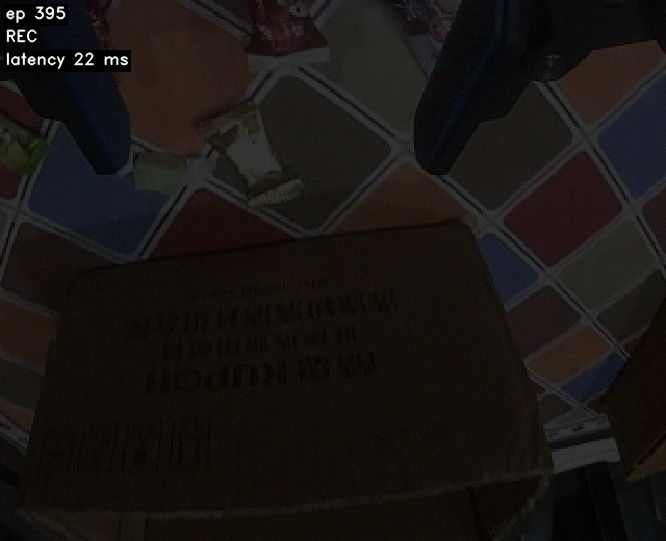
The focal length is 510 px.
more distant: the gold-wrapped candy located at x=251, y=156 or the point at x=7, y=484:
point at x=7, y=484
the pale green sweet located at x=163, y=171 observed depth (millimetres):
227
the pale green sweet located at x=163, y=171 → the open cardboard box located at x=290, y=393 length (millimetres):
119
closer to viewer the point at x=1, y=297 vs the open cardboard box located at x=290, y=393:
open cardboard box located at x=290, y=393
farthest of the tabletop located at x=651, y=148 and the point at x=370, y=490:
tabletop located at x=651, y=148
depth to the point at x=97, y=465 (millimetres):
182
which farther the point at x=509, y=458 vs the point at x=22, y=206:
point at x=22, y=206
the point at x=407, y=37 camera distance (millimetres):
197
